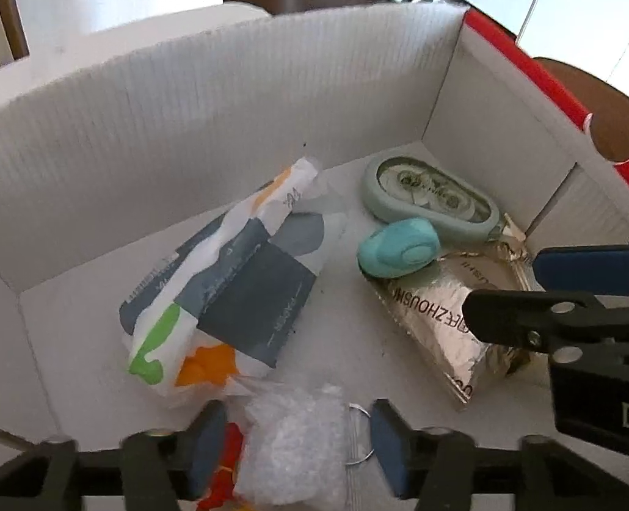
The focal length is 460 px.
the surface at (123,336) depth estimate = 0.181 metres
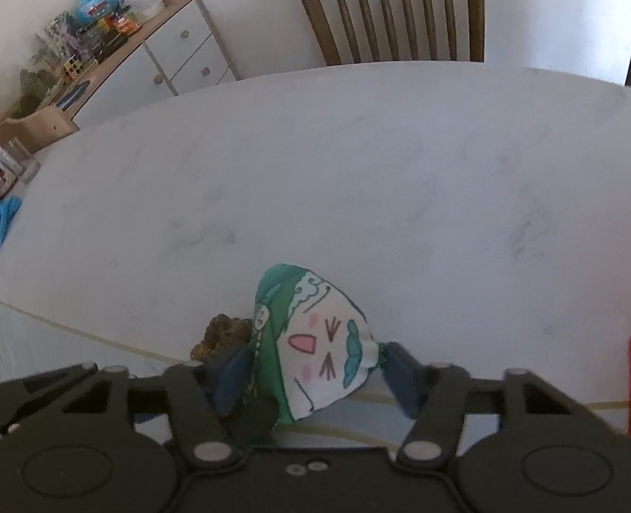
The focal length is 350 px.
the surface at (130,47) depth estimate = 0.606 metres
